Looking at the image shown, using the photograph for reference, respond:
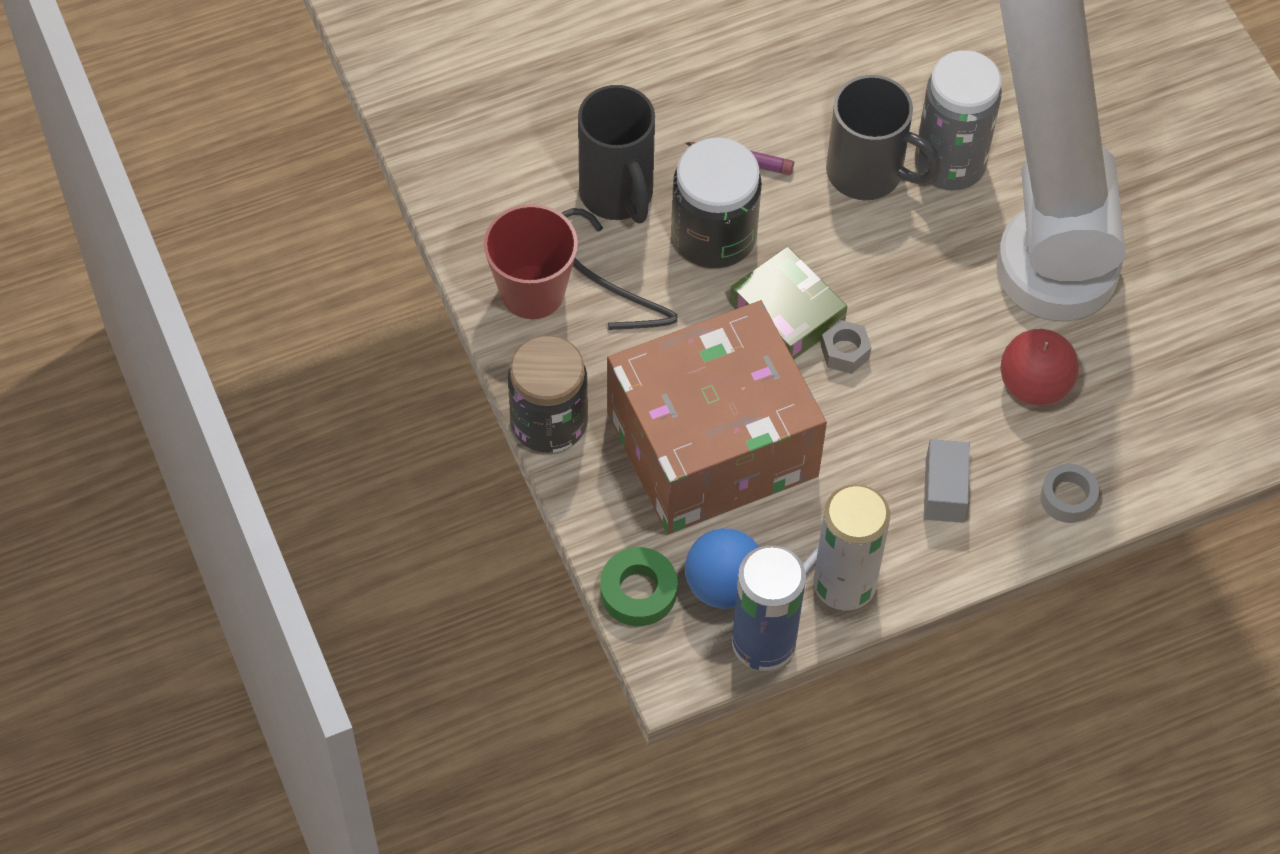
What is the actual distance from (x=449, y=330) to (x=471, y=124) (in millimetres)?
904

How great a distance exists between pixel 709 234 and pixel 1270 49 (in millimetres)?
1502

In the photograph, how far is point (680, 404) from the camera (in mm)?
2229

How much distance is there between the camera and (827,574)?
220.1cm

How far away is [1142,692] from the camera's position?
3142 millimetres

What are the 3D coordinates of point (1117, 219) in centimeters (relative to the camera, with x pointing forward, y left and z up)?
(229.7, -40.7, 17.7)

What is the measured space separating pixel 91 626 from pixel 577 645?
57.2 centimetres

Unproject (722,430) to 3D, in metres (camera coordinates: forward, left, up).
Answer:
(2.218, -0.068, -0.003)

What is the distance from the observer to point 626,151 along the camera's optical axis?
2341 mm

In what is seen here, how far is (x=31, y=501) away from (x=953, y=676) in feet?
3.682

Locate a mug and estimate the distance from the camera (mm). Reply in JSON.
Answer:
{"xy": [616, 153], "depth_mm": 2341}

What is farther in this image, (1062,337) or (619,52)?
(619,52)

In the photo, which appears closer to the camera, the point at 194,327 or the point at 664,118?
the point at 664,118

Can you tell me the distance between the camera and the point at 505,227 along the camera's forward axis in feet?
7.717

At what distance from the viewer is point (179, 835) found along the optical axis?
3044 millimetres

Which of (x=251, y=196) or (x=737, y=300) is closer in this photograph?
(x=737, y=300)

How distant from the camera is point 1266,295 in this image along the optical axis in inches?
94.60

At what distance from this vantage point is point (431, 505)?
3250 mm
